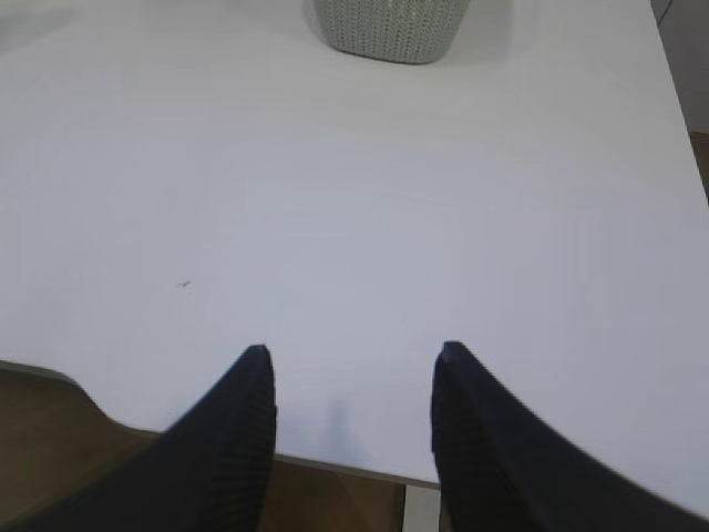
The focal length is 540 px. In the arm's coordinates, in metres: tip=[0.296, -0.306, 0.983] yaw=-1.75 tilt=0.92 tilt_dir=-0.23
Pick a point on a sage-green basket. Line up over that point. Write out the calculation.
Sage-green basket: at (412, 32)
Going straight down, the gripper lands at: (320, 473)
Error right in the picture ~ 0.076 m
Error up in the picture ~ 0.362 m
Picture right, in the arm's axes = (cos(yaw), sin(yaw)) = (cos(-1.75), sin(-1.75)) = (-0.178, -0.984)
Picture up, in the arm's axes = (-sin(yaw), cos(yaw)) = (0.984, -0.178)
Move = error right * picture right + error up * picture up = 0.076 * (-0.178, -0.984) + 0.362 * (0.984, -0.178) = (0.343, -0.139) m
Goal = tip + move = (0.296, -0.306) + (0.343, -0.139) = (0.639, -0.445) m
Distance to move = sqrt(0.343**2 + (-0.139)**2) = 0.370 m
Lined up already (within 0.02 m)? 0.370 >= 0.02, so no
